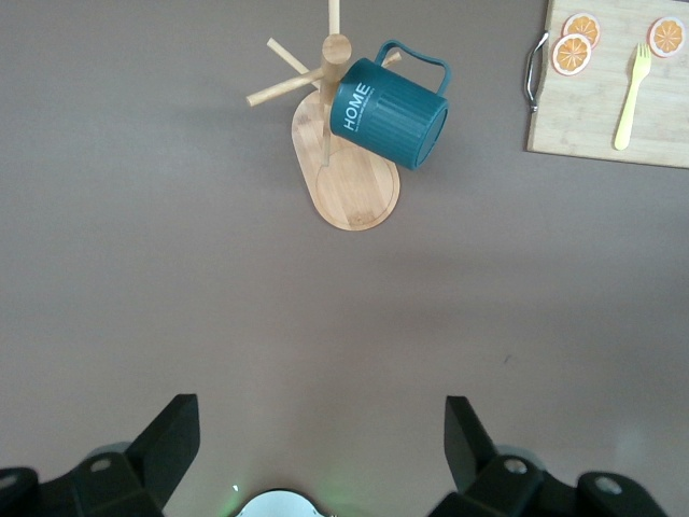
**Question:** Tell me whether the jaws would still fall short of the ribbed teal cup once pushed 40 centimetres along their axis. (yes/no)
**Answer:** No.

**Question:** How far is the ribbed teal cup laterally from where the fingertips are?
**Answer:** 4.6 centimetres right.

